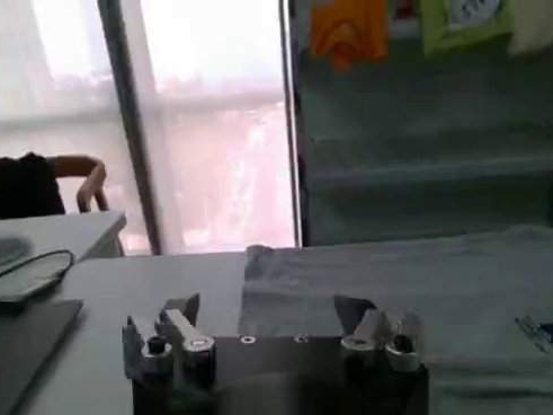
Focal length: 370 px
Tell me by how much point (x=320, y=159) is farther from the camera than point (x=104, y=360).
Approx. 837 mm.

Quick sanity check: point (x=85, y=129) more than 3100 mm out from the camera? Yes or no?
No.

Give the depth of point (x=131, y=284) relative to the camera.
Approx. 453 mm.

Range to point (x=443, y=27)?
Approx. 900 mm.

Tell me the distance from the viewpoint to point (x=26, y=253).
Approx. 555 mm.

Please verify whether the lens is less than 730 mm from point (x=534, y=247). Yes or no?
Yes.

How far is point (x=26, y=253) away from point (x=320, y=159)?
Approx. 840 mm.

